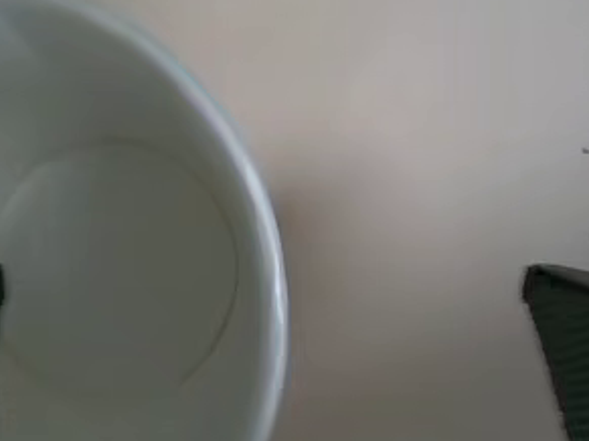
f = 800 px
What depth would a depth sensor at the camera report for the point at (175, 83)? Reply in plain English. It's 0.090 m away.
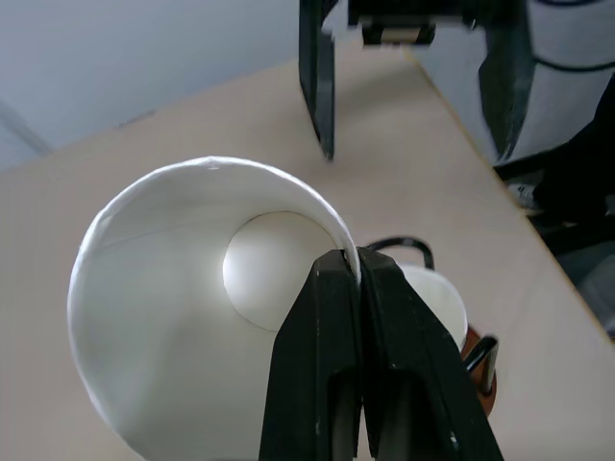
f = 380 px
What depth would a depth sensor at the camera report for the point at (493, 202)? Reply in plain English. It's 0.350 m away.
